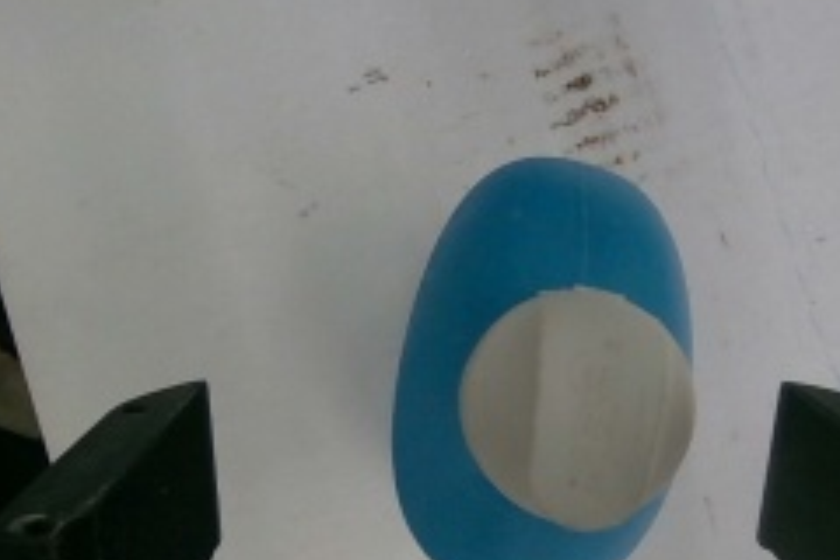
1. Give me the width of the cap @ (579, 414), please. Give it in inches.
around 1.2 inches
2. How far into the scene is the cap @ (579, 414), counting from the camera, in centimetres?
around 9.8 centimetres
